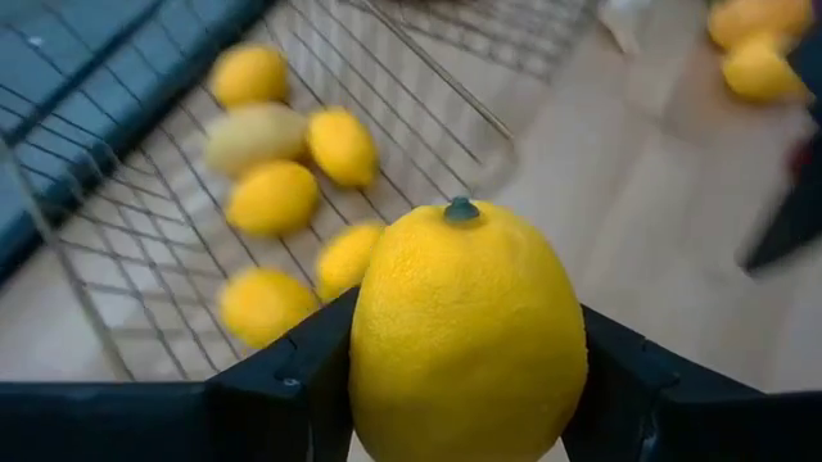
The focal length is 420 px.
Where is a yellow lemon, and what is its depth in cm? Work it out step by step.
Location: (275, 194)
Edge pixels: (230, 198), (317, 198)
Apparent span = 317 - 230 = 87 px
Real span ~ 6.5 cm
Distance from the camera = focal length * real span / apparent span = 420 * 6.5 / 87 = 31.4 cm
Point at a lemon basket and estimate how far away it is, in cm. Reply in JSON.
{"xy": [112, 193], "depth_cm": 36.0}
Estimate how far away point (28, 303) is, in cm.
32.6
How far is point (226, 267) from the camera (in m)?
0.33
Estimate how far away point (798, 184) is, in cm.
17.5
